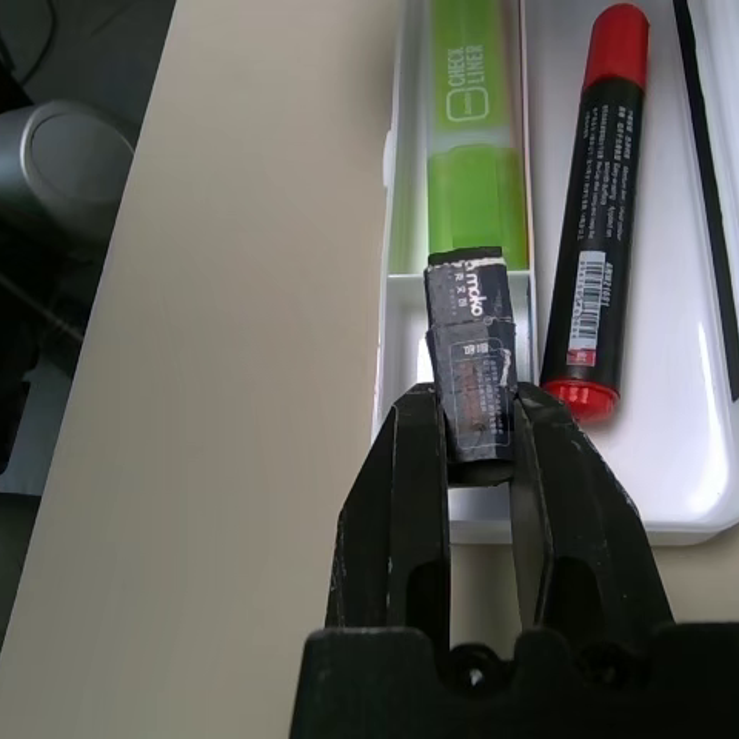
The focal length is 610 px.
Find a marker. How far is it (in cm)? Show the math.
Position in the image: (584, 342)
Edge pixels: (565, 209), (633, 214)
Apparent size = √((633 − 565)² + (214 − 209)²) = 68 px
True size ≈ 1.7 cm
Depth = focal length × true size / apparent size = 610 × 1.7 / 68 = 15.2 cm
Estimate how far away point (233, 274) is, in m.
0.171
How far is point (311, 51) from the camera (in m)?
0.195
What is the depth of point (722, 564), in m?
0.138
